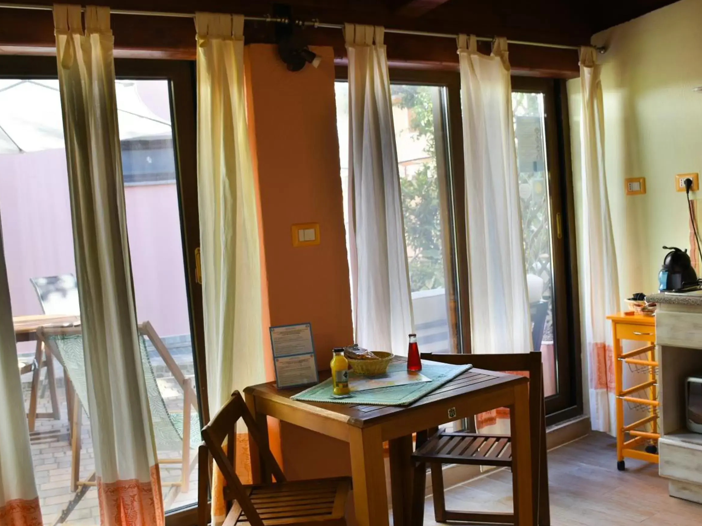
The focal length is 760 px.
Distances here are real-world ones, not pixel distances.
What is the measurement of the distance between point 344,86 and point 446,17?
2.05ft

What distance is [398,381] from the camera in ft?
8.64

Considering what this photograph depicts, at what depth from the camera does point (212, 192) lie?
2834 millimetres

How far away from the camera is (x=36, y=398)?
279 centimetres

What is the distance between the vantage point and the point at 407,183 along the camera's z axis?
3635 mm

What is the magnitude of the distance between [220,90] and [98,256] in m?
0.75

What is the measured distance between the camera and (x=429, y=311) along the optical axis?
3.72 metres

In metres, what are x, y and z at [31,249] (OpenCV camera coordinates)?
(-1.14, -0.05, 2.77)

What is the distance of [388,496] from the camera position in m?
3.19

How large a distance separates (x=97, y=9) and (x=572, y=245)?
109 inches

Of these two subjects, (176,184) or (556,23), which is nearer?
(176,184)

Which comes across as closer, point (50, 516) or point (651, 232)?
point (50, 516)

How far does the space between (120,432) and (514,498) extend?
1.40 m

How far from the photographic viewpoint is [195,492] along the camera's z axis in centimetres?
308

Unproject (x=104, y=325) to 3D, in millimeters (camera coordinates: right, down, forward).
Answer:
(-835, 213, 2609)

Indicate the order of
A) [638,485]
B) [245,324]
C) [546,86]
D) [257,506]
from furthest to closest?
[546,86]
[638,485]
[245,324]
[257,506]

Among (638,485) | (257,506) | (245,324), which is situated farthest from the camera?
(638,485)

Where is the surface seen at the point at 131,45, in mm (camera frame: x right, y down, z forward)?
(-791, -785, 2780)

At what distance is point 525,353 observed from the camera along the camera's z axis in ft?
10.7

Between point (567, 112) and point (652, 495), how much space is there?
6.83 ft

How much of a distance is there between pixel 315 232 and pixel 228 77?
0.68 meters

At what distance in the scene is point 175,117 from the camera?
3.01 meters

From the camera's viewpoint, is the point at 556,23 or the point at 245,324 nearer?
the point at 245,324
